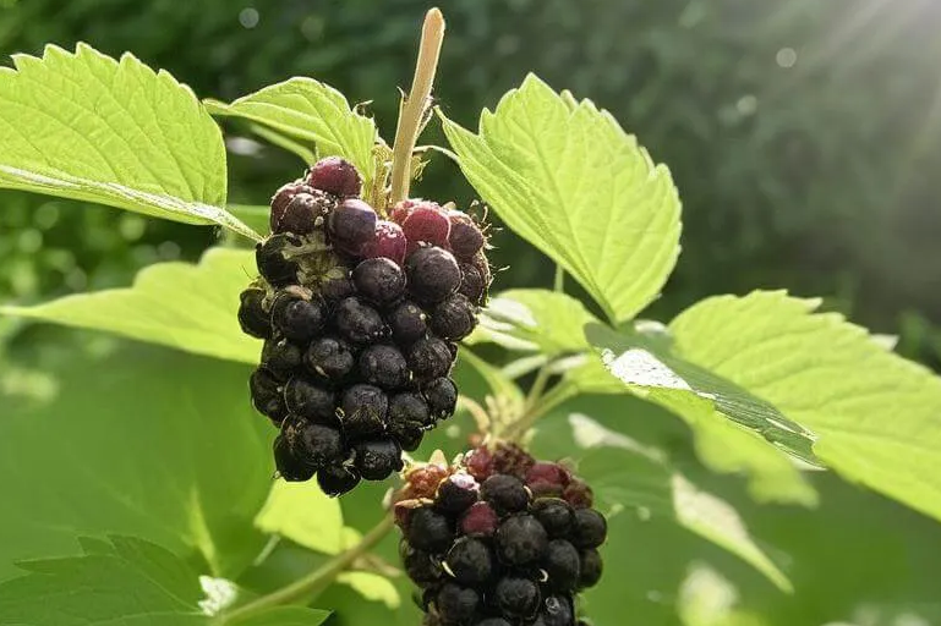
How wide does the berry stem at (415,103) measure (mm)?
2 mm.
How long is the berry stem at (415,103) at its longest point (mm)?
17 mm.
